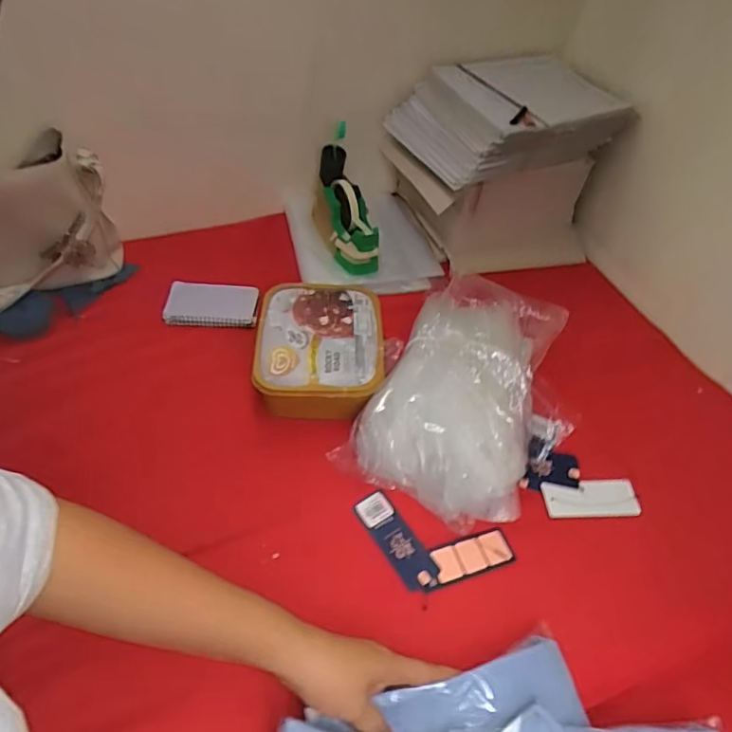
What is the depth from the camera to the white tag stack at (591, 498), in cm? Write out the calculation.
Edge pixels: (544, 501), (637, 498)
Actual size across the line of sight ≈ 11.9 cm
Apparent size = √((637 − 544)² + (501 − 498)²) = 93 px
Focal length ≈ 530 px
Distance from the camera = focal length × actual size / apparent size = 530 × 11.9 / 93 = 67.8 cm
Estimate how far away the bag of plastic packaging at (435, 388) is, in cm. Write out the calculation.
Edge pixels: (552, 303), (435, 516)
Actual size across the line of sight ≈ 32.8 cm
Apparent size = √((552 − 435)² + (516 − 303)²) = 243 px
Distance from the camera = focal length × actual size / apparent size = 530 × 32.8 / 243 = 71.5 cm
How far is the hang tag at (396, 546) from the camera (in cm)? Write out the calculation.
Edge pixels: (365, 496), (430, 588)
Actual size across the line of sight ≈ 13.2 cm
Apparent size = √((430 − 365)² + (588 − 496)²) = 113 px
Distance from the camera = focal length × actual size / apparent size = 530 × 13.2 / 113 = 61.9 cm
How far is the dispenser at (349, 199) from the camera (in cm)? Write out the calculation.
Edge pixels: (325, 145), (365, 275)
Actual size across the line of sight ≈ 22.5 cm
Apparent size = √((365 − 325)² + (275 − 145)²) = 136 px
Distance from the camera = focal length × actual size / apparent size = 530 × 22.5 / 136 = 87.7 cm
